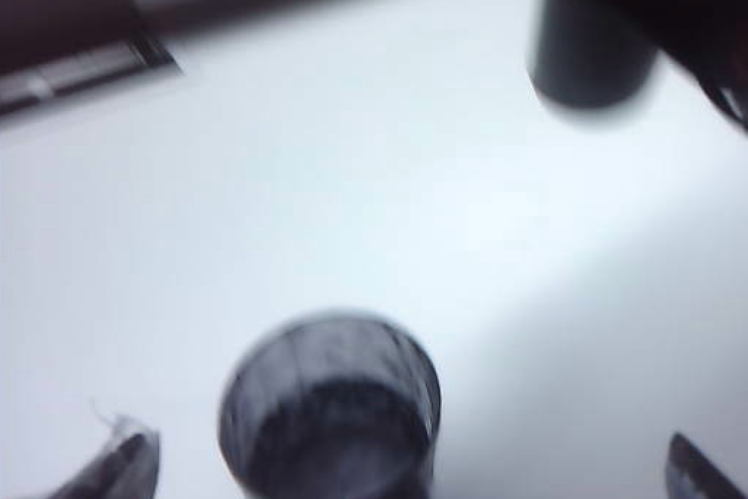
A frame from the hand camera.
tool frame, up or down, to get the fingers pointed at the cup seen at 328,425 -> down
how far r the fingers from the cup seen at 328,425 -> around 22.4 centimeters
